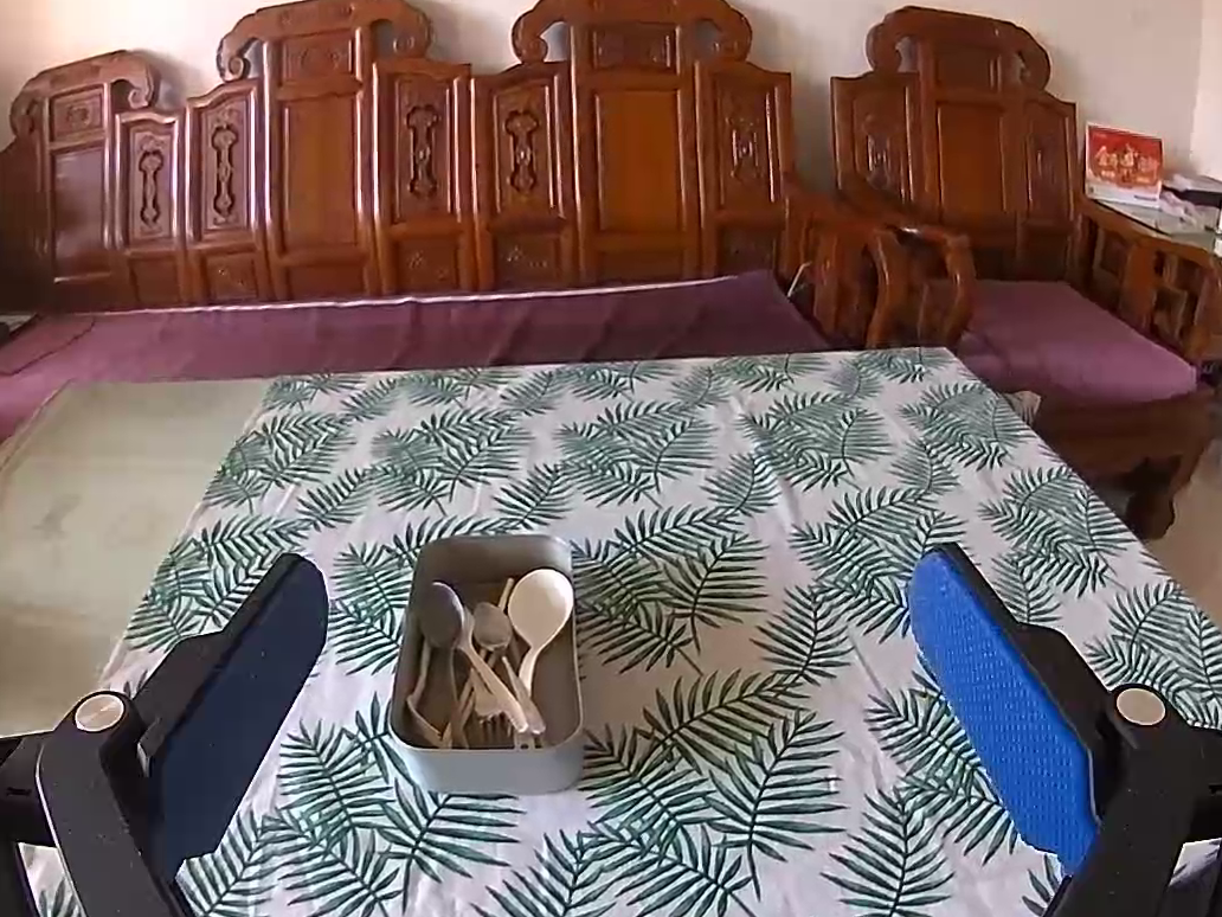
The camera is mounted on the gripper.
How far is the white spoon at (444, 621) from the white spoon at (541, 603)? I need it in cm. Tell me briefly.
Approximately 7.9 cm.
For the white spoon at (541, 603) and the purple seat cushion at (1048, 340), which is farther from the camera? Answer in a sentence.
That would be the purple seat cushion.
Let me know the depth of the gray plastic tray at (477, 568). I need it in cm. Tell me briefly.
Maybe 56.8 cm.
